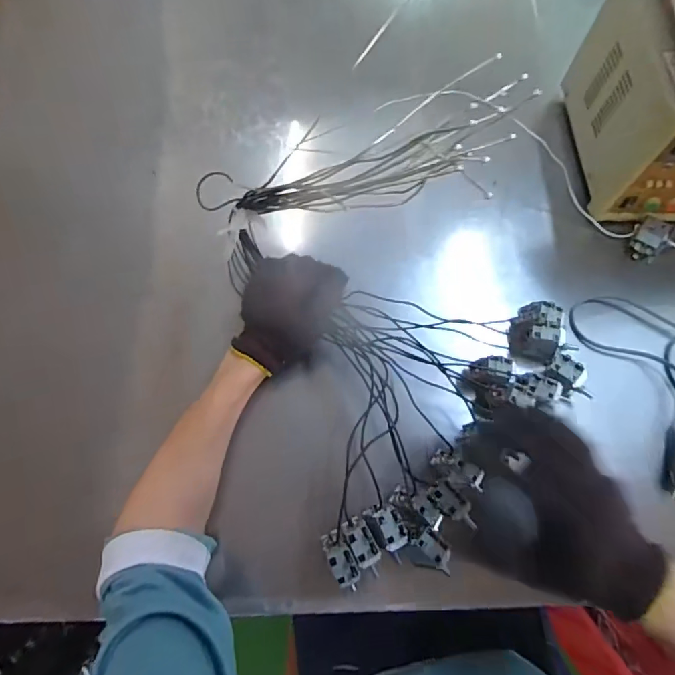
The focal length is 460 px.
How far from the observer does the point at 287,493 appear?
0.52 m

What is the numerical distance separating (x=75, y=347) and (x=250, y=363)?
18.55 inches

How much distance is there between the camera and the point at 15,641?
2.486 feet

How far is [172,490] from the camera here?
447mm

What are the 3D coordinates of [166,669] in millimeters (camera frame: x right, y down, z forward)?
(-118, 229, 316)

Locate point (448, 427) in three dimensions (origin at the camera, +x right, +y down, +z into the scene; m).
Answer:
(0.126, 0.103, 0.525)

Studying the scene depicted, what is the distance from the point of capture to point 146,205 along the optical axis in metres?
0.84

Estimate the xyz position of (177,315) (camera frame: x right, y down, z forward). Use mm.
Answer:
(-319, -45, 915)

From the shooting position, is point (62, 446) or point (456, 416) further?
point (62, 446)

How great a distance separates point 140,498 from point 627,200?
68.7 cm

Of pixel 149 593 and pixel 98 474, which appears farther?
pixel 98 474

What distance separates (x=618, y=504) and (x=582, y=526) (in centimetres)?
3.5

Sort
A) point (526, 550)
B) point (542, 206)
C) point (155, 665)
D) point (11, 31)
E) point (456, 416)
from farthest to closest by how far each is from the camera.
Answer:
point (11, 31), point (542, 206), point (456, 416), point (526, 550), point (155, 665)

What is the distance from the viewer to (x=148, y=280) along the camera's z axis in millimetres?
891

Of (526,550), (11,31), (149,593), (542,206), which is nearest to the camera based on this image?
(149,593)

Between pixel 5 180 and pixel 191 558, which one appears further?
pixel 5 180

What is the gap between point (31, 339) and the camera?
0.73 metres

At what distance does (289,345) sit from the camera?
0.55 meters

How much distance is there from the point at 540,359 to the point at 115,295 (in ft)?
2.38

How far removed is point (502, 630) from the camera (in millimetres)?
569

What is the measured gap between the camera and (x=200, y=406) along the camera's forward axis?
47.4 centimetres

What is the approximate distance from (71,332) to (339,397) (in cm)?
52.9

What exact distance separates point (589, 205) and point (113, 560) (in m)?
0.71
